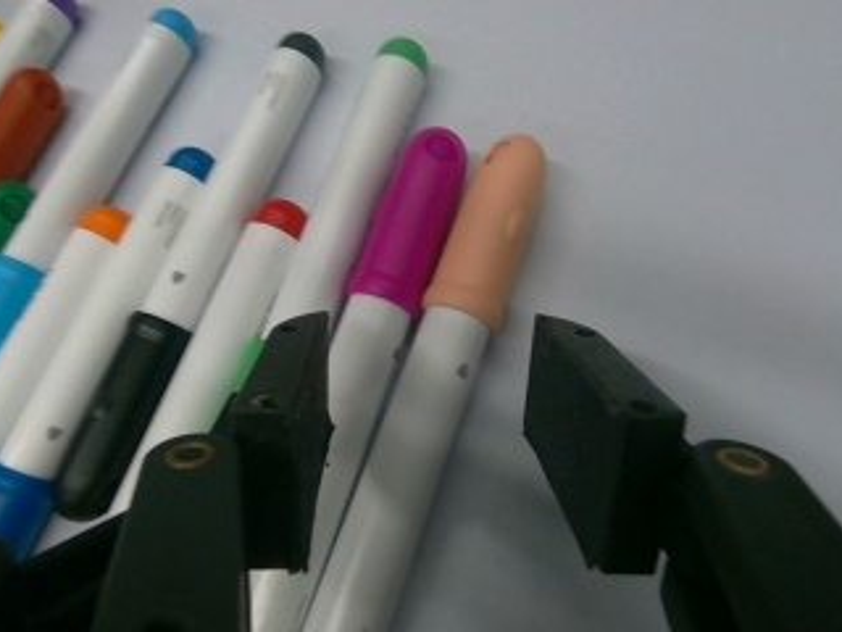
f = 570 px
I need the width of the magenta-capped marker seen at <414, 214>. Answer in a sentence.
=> I'd say 1.7 centimeters.
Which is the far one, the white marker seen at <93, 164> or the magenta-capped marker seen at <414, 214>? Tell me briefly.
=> Probably the white marker.
